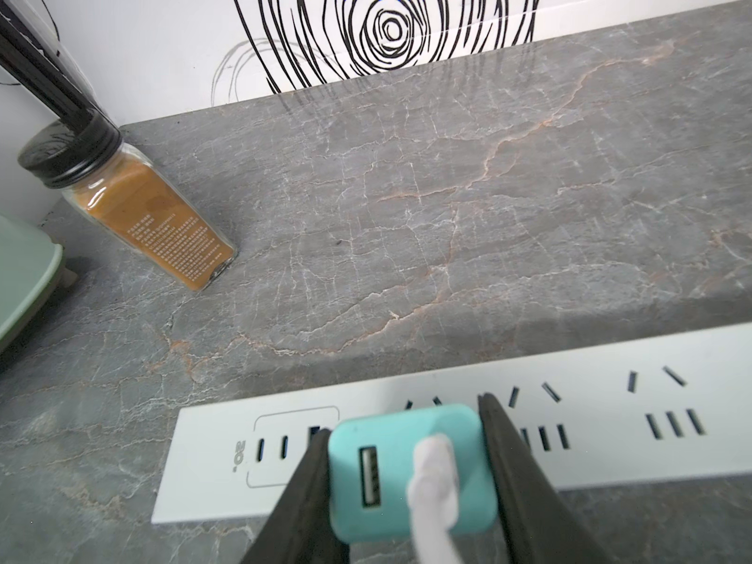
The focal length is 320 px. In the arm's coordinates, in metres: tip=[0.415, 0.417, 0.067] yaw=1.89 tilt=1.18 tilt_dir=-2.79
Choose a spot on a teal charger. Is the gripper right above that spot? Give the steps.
Teal charger: pixel (387, 518)
Going straight down, the gripper lands at: (405, 462)
Gap right in the picture ≈ -0.002 m
Gap up in the picture ≈ -0.015 m
Picture right, in the arm's axes = (cos(yaw), sin(yaw)) = (cos(1.89), sin(1.89)) = (-0.314, 0.949)
Picture up, in the arm's axes = (-sin(yaw), cos(yaw)) = (-0.949, -0.314)
Move = gap right × picture right + gap up × picture up = -0.002 × (-0.314, 0.949) + (-0.015) × (-0.949, -0.314) = (0.015, 0.003) m
Target = tip + move = (0.415, 0.417) + (0.015, 0.003) = (0.430, 0.420) m
Length of the move = √(0.015² + 0.003²) = 0.015 m
Lined up (within 0.02 m)? 0.015 < 0.02, so yes
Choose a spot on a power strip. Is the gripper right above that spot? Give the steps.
Power strip: pixel (641, 415)
Going straight down, the gripper lands at: (405, 462)
Gap right in the picture ≈ 0.088 m
Gap up in the picture ≈ 0.020 m
Picture right, in the arm's axes = (cos(yaw), sin(yaw)) = (cos(1.89), sin(1.89)) = (-0.314, 0.949)
Picture up, in the arm's axes = (-sin(yaw), cos(yaw)) = (-0.949, -0.314)
Move = gap right × picture right + gap up × picture up = 0.088 × (-0.314, 0.949) + 0.020 × (-0.949, -0.314) = (-0.047, 0.077) m
Target = tip + move = (0.415, 0.417) + (-0.047, 0.077) = (0.368, 0.494) m
Length of the move = √((-0.047)² + 0.077²) = 0.090 m
Lined up (within 0.02 m)? 0.090 ≥ 0.02, so no
